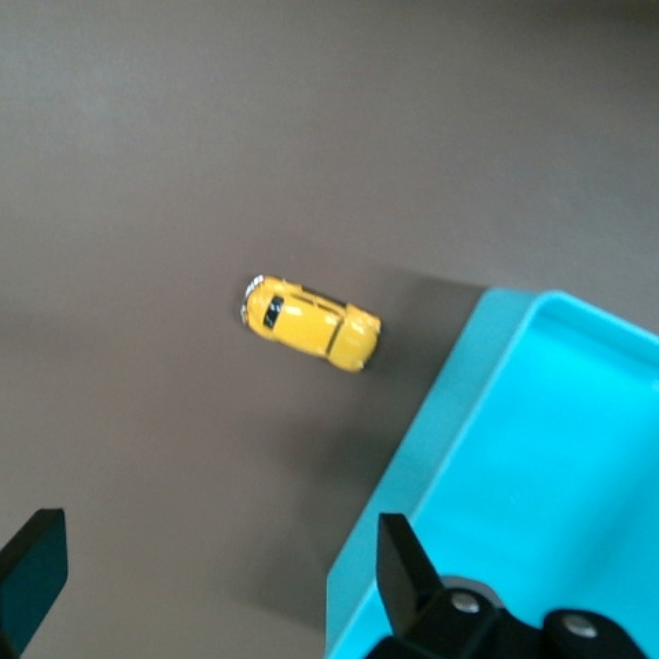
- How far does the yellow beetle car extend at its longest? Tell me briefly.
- 0.107 m, roughly.
